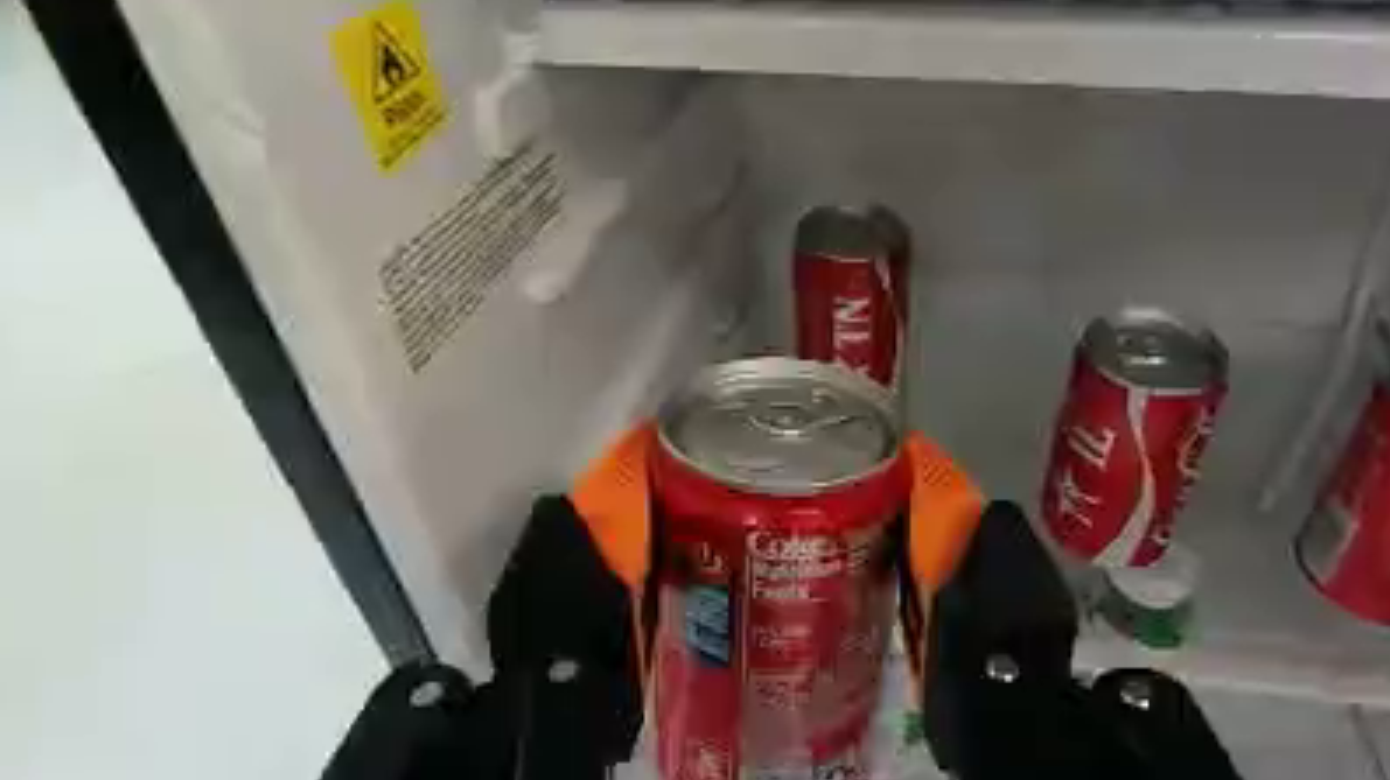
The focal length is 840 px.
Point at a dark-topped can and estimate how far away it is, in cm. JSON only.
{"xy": [1150, 376], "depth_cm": 32.9}
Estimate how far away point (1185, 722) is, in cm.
11.8
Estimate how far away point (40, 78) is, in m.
2.163
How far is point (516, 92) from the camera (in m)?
0.235
